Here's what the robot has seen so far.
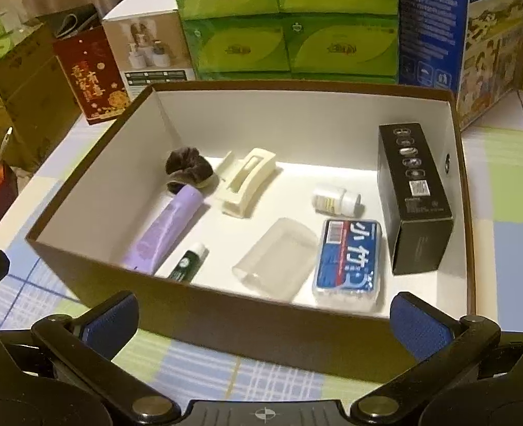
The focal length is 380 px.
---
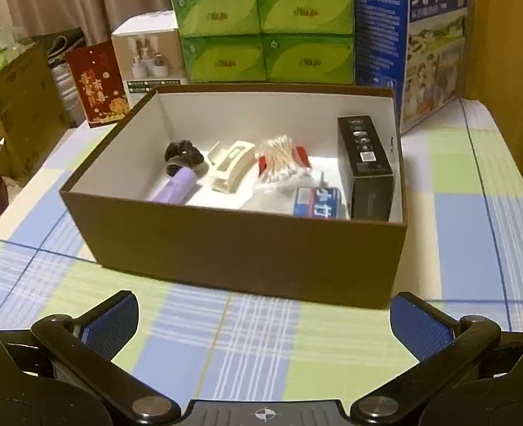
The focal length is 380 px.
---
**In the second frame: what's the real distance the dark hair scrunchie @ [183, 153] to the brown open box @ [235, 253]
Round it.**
24 centimetres

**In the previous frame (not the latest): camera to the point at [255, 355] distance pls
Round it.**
29 centimetres

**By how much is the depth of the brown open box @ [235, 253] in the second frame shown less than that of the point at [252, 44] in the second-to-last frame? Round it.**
8 centimetres

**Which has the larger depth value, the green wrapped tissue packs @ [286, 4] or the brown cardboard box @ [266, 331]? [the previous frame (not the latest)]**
the green wrapped tissue packs

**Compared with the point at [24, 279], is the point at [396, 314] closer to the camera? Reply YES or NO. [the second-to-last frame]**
YES

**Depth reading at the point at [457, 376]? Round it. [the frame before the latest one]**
6 centimetres

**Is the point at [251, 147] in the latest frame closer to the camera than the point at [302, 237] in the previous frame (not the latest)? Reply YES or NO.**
NO

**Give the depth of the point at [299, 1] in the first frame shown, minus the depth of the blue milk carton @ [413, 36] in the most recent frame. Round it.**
-9 centimetres

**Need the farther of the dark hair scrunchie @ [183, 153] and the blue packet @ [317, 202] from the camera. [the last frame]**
the dark hair scrunchie

